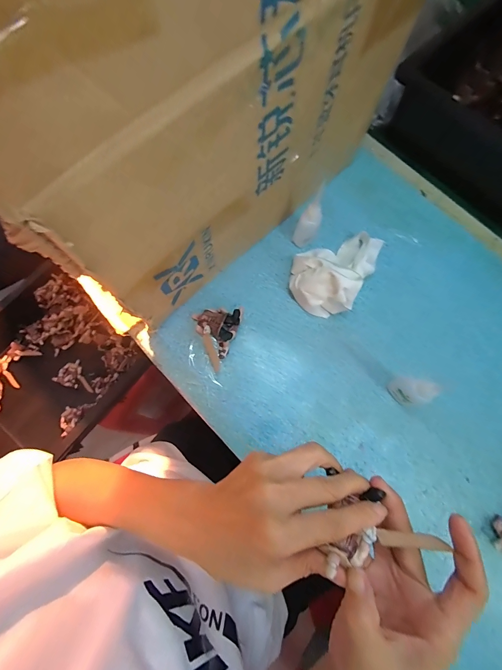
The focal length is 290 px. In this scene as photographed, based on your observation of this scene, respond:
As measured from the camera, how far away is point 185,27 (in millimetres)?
134

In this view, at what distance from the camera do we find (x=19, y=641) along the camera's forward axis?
0.161 meters

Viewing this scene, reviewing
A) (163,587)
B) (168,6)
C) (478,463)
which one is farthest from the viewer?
(478,463)

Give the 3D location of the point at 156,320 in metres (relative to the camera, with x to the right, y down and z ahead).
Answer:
(-0.105, -0.016, 0.327)

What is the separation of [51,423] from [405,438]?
67.7cm

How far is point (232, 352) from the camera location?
1.150 ft

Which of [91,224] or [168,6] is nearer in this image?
[168,6]

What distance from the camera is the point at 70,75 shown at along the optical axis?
0.383 feet

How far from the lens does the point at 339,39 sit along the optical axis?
209mm

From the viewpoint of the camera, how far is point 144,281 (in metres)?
0.245

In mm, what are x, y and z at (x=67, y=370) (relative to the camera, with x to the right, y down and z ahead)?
(-396, 77, 632)

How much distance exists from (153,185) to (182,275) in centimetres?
12.3

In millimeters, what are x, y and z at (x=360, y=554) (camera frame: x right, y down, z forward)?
(69, 137, 184)

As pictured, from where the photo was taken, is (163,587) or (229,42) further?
(163,587)

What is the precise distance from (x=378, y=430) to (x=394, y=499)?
5.55 inches

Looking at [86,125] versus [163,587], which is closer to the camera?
[86,125]

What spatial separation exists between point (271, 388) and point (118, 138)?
0.269 metres

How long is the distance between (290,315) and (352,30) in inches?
9.83

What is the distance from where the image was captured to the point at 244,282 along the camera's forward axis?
373mm

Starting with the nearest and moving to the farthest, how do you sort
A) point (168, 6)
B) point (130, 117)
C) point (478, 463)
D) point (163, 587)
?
point (168, 6) < point (130, 117) < point (163, 587) < point (478, 463)

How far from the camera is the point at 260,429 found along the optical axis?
33.6 cm

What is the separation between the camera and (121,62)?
0.126 metres

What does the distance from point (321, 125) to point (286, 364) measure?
0.245 meters
